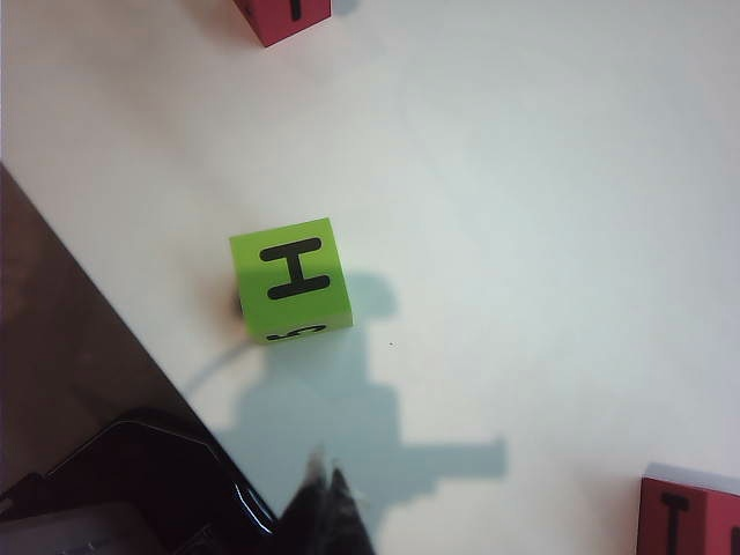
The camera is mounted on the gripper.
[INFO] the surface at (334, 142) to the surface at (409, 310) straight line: 115 mm.
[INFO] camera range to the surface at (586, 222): 324 mm.
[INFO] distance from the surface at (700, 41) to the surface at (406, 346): 293 mm.
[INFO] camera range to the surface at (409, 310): 305 mm.
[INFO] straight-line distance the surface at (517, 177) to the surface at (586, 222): 50 mm.
